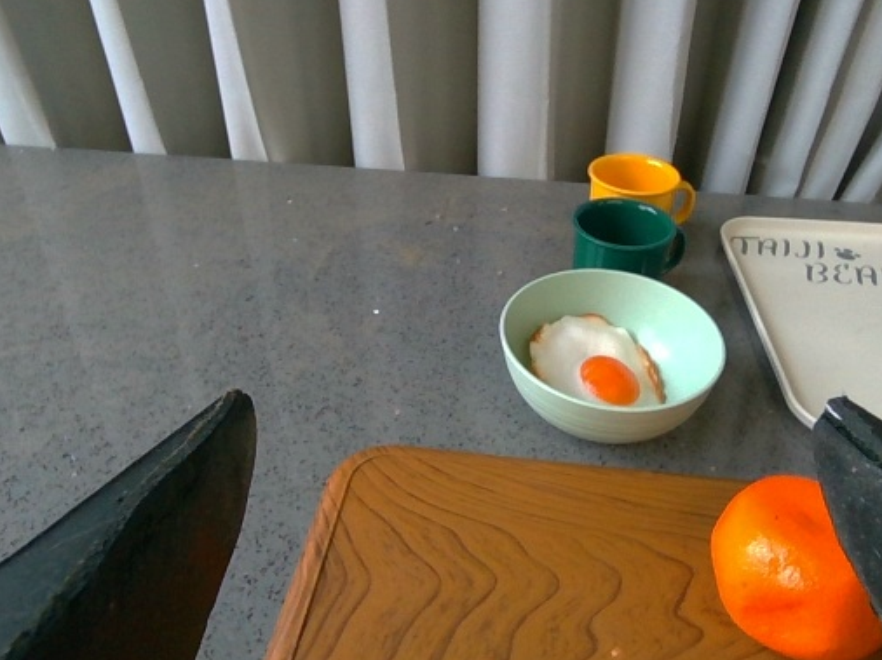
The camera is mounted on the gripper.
1. What move in the plane perpendicular to the gripper's axis makes the tool tip face the wooden board at (450, 563) head-on, in centimetres? Just the number. Positive means left and down.
[1.6, 20.8]
2. Measure the gap from the fingertips to the orange at (790, 589). Report lengths in centimetres. Just the number.
22.1
3. the depth at the wooden board at (450, 563), in centimetres? Just the number.
32.0
